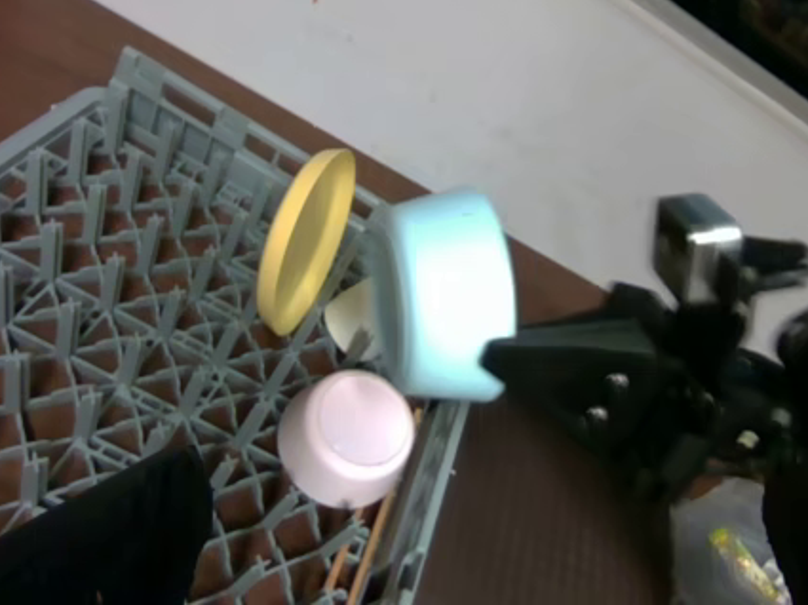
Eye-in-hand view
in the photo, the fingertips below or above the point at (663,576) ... Above.
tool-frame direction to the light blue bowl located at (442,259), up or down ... Down.
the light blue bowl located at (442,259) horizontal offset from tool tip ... Left: 18 mm.
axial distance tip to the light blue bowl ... 187 mm.
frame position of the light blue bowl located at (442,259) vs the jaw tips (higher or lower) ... Higher.
